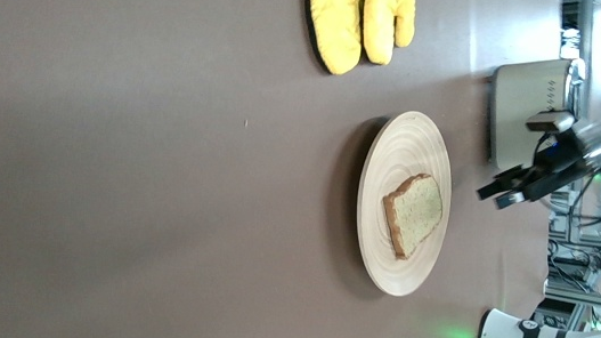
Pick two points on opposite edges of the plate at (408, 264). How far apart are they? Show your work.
Actual size: about 29.3 cm
Edge pixels: (404, 113), (404, 295)
Size in the image = 295 - 113 = 182 px
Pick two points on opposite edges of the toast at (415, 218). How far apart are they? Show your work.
Actual size: about 11.2 cm
Edge pixels: (406, 179), (421, 241)
Size in the image = sqrt((421 - 406)^2 + (241 - 179)^2) = 64 px
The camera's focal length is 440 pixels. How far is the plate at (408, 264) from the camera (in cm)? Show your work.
Distance = focal length * actual size / size in the image = 440 * 29.3 / 182 = 70.8 cm
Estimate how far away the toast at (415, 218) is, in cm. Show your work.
Distance = focal length * actual size / size in the image = 440 * 11.2 / 64 = 77.0 cm
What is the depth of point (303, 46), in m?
0.545
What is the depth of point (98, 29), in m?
0.358
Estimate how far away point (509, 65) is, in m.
1.027
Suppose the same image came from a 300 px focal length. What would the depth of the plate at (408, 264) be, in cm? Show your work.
Distance = focal length * actual size / size in the image = 300 * 29.3 / 182 = 48.3 cm
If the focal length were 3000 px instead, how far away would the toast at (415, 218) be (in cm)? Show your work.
Distance = focal length * actual size / size in the image = 3000 * 11.2 / 64 = 525.0 cm
